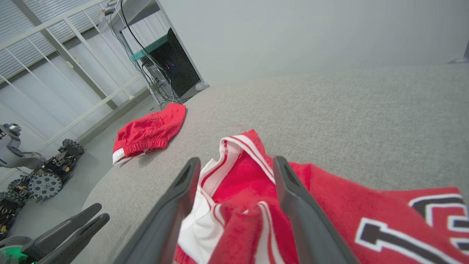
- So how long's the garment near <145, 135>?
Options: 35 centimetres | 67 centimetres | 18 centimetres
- 18 centimetres
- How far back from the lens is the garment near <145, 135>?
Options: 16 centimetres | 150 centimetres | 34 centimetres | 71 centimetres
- 34 centimetres
